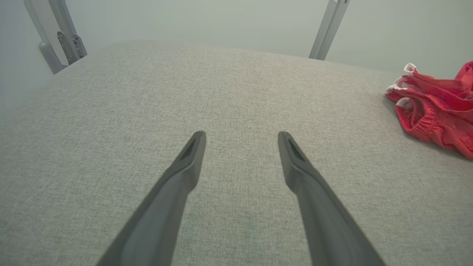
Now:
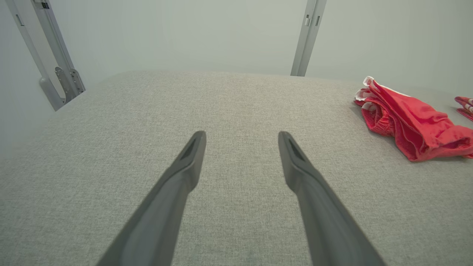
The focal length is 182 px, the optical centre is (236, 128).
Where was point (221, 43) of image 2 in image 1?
[236, 15]
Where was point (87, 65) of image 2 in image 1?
[90, 31]
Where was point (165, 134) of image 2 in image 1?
[162, 118]
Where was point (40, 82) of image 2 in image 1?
[40, 47]
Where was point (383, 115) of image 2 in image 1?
[426, 114]
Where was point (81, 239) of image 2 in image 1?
[49, 243]
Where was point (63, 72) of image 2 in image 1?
[65, 38]
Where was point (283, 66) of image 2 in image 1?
[302, 48]
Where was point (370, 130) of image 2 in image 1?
[406, 133]
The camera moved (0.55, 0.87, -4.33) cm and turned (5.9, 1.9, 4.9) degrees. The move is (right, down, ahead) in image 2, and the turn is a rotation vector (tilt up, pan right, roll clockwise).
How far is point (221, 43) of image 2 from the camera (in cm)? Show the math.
Same point in image 1: (236, 15)
Lens distortion: small
With the camera's turn undone = (236, 15) rotated by (-5.9, -1.9, -4.9) degrees = (222, 40)
Disparity in y = 40 - 43 = -3 px, too small to triangulate
Depth by eye ≈ 68.9 cm
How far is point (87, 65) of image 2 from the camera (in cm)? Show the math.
Same point in image 1: (90, 31)
Lens distortion: too large to triangulate
Depth by eye ≈ 69.0 cm
